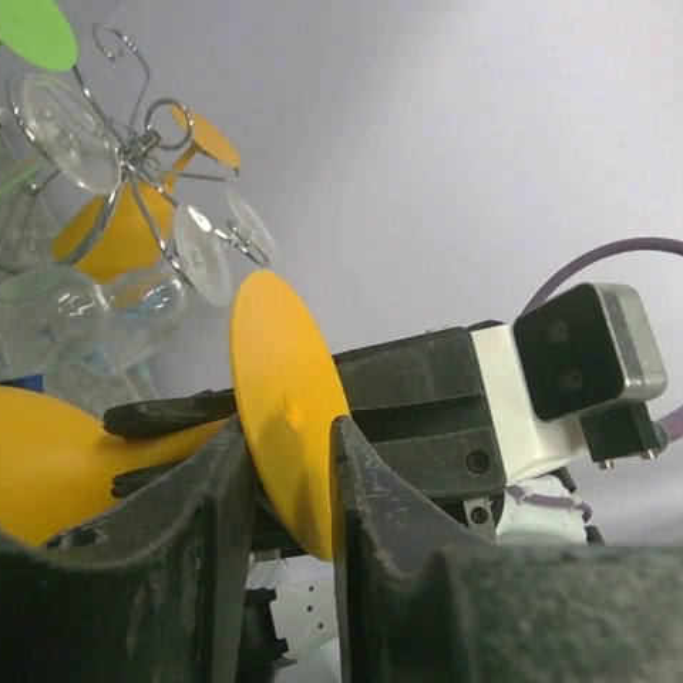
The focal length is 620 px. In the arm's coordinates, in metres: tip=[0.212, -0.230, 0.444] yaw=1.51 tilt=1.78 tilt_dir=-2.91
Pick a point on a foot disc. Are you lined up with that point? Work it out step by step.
Foot disc: pixel (286, 384)
Spot straight below the gripper: (293, 417)
Gap right in the image ≈ -0.006 m
Gap up in the image ≈ 0.005 m
Image right, in the arm's axes = (cos(yaw), sin(yaw)) = (cos(1.51), sin(1.51)) = (0.061, 0.998)
Image up, in the arm's axes = (-sin(yaw), cos(yaw)) = (-0.998, 0.061)
Move = gap right × image right + gap up × image up = -0.006 × (0.061, 0.998) + 0.005 × (-0.998, 0.061) = (-0.005, -0.006) m
Goal = tip + move = (0.212, -0.230) + (-0.005, -0.006) = (0.207, -0.236) m
Length of the move = √((-0.005)² + (-0.006)²) = 0.008 m
Lined up (within 0.02 m)? 0.008 < 0.02, so yes
